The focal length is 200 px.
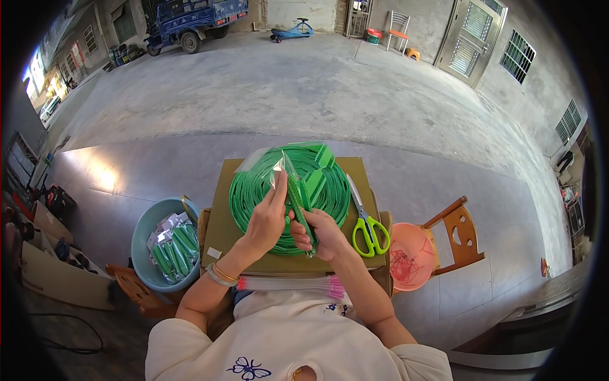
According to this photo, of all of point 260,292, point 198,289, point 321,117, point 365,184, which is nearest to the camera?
point 198,289

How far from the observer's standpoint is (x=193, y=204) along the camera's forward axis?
62.4 cm

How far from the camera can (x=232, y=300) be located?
0.421 metres

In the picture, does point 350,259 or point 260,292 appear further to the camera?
point 260,292

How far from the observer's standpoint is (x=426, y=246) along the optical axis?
1.957 ft

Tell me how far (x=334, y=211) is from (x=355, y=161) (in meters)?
0.227

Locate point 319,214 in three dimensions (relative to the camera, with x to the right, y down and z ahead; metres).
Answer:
(0.033, 0.038, 0.326)

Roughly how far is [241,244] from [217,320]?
21.8 cm

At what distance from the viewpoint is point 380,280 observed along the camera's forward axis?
454mm

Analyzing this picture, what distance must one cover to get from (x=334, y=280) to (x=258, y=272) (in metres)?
0.171

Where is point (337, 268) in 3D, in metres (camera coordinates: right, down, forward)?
(0.066, 0.133, 0.313)

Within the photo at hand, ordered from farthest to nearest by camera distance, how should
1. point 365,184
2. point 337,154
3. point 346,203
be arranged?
point 337,154, point 365,184, point 346,203

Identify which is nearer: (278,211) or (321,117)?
(278,211)

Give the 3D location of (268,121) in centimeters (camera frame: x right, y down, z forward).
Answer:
(-23.7, -53.5, 141.8)

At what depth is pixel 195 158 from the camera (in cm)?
120.7

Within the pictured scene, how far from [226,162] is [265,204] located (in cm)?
36.3

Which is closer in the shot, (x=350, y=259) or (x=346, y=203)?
(x=350, y=259)

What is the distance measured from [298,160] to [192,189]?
0.822 m

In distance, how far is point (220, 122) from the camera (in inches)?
55.59

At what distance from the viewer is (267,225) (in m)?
0.289

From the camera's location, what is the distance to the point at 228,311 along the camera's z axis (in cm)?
38.0

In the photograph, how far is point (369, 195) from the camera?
52.2 cm

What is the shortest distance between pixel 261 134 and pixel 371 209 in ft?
3.419
